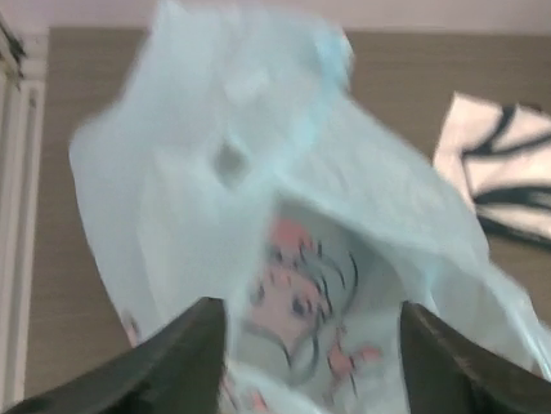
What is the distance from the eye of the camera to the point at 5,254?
522mm

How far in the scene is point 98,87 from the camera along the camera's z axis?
59.1cm

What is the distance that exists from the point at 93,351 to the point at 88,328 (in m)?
0.023

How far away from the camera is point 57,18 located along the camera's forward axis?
0.614 metres

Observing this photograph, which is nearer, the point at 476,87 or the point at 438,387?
the point at 438,387

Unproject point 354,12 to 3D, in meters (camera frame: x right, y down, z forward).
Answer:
(0.098, -0.236, 0.627)

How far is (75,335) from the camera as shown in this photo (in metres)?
0.482

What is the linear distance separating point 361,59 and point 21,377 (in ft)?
1.638

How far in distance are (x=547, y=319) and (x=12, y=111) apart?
631mm

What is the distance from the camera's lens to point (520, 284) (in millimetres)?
525

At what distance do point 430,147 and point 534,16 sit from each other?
0.244m

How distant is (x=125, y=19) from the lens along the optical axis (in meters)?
0.623

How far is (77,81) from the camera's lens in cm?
59.2

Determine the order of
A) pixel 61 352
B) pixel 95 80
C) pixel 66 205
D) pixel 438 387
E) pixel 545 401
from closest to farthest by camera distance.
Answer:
1. pixel 545 401
2. pixel 438 387
3. pixel 61 352
4. pixel 66 205
5. pixel 95 80

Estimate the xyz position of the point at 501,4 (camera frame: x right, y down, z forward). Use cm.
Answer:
(28.2, -25.2, 62.4)

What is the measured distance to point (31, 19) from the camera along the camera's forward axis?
0.614m

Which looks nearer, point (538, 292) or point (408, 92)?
point (538, 292)

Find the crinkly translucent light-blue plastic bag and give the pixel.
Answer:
[296,194]
